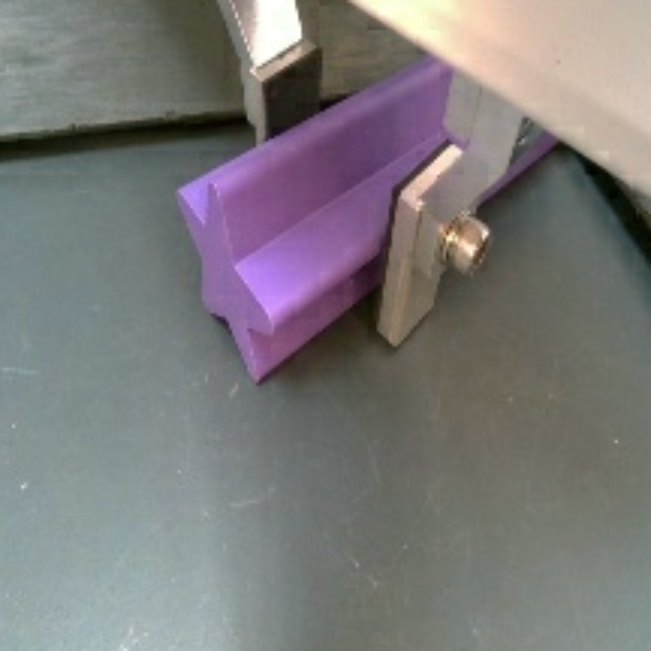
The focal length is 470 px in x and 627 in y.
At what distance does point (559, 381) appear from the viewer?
0.453 feet

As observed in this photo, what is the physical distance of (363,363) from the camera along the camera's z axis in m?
0.135

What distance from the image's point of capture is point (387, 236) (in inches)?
4.79

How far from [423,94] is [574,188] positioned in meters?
0.068

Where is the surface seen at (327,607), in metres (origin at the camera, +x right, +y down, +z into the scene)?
(0.000, 0.047, 0.102)

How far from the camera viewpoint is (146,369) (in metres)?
0.128

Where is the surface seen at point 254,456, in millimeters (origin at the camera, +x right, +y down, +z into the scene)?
(-18, 25, 119)

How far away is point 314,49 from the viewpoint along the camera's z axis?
0.468 ft

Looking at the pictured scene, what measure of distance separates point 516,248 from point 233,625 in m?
0.127

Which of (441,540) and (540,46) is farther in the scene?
(441,540)

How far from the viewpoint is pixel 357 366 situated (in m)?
0.135

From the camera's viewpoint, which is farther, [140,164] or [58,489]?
[140,164]

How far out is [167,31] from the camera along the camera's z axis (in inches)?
6.55

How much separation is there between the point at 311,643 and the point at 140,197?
121 mm

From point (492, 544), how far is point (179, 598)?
0.073m

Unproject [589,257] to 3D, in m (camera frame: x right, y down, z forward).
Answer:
(0.091, -0.017, 0.165)

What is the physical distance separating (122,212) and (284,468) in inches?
3.53

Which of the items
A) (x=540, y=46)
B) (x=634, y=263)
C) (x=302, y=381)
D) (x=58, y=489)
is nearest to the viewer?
(x=540, y=46)

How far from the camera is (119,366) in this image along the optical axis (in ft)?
0.420

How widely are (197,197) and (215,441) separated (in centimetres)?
5.1

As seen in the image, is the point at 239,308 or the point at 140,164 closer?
the point at 239,308

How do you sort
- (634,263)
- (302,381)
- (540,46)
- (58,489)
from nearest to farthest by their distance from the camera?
(540,46), (58,489), (302,381), (634,263)

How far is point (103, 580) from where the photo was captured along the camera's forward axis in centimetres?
10.1
